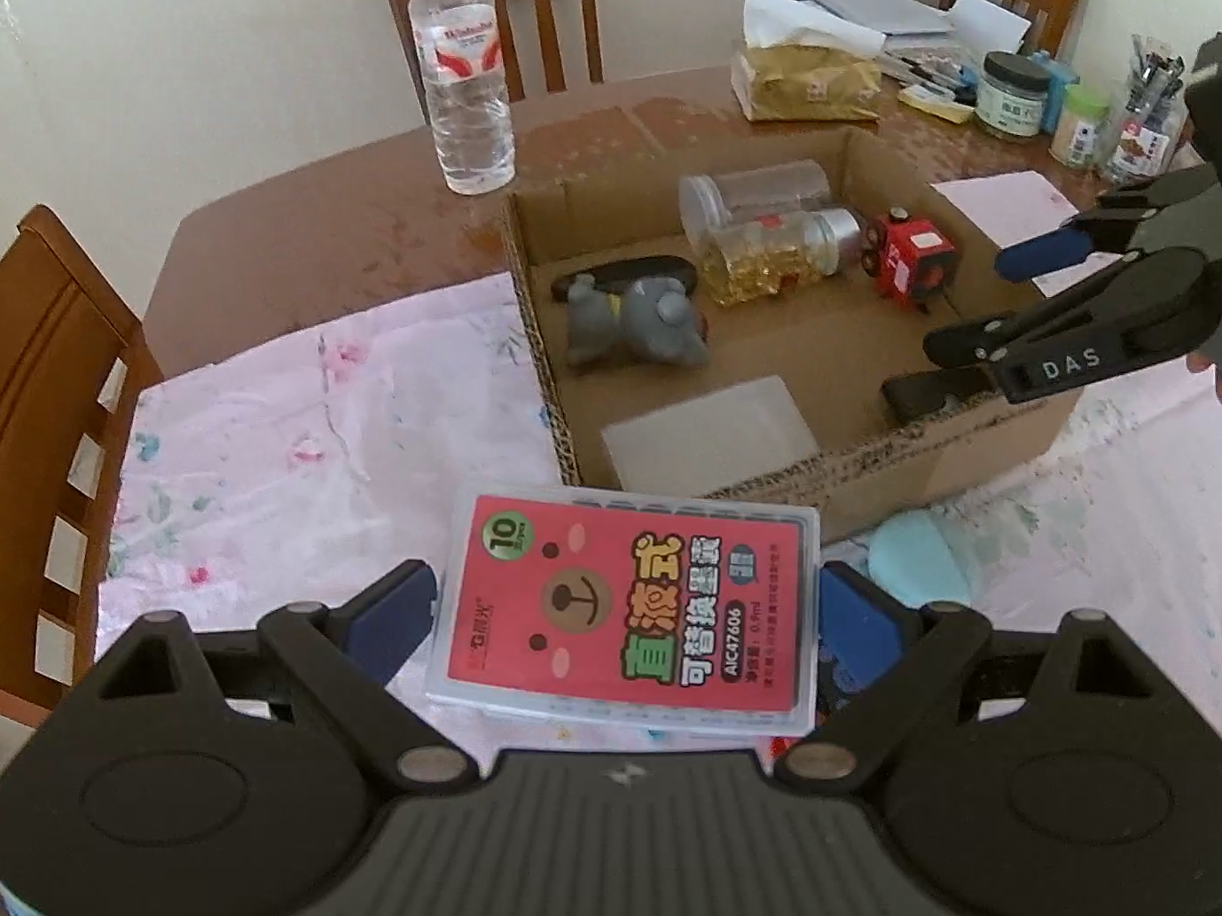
- The red bear label: how long (mm)? Return JSON.
- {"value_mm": 74}
- Tell me how far into the scene the red bear label sits, measured from the camera. [mm] Return JSON.
- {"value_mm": 137}
- Compare the pink cloth with the tissue pack: which one is closer to the camera? Return JSON.
- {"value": "pink cloth"}
